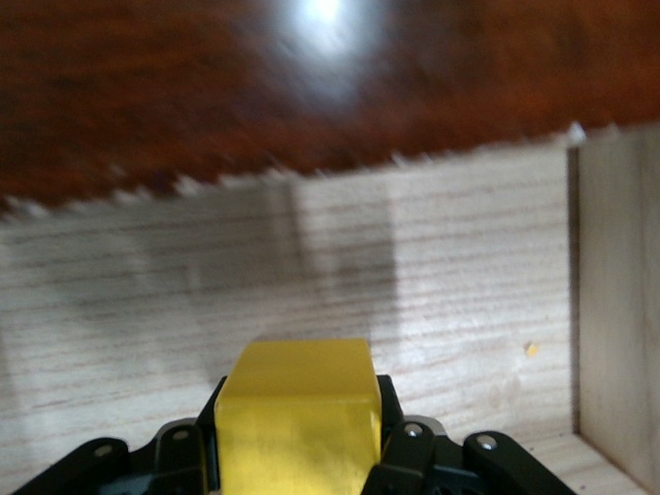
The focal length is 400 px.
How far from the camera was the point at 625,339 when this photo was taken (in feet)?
0.492

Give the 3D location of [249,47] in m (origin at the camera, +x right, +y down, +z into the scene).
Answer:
(-0.014, -0.033, 0.066)

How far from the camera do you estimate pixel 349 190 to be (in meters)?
0.156

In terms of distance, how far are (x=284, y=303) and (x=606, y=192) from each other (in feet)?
0.432

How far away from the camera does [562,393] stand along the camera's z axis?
0.589 feet

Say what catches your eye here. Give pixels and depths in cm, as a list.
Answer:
- yellow block (299, 413): 11.3 cm

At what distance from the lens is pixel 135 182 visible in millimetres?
66

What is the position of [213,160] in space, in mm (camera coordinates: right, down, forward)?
(-20, -15, 67)

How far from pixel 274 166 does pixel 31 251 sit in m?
0.130

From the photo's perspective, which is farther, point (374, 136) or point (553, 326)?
point (553, 326)

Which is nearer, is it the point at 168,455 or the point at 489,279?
the point at 168,455

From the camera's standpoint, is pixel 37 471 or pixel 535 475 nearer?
pixel 535 475

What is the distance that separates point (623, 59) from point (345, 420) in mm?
106

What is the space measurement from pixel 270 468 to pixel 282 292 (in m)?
0.065

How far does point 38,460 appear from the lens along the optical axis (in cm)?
15.9

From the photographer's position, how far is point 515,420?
17.9 centimetres

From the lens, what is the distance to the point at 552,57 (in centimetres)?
7.1

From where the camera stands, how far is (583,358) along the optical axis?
174 mm
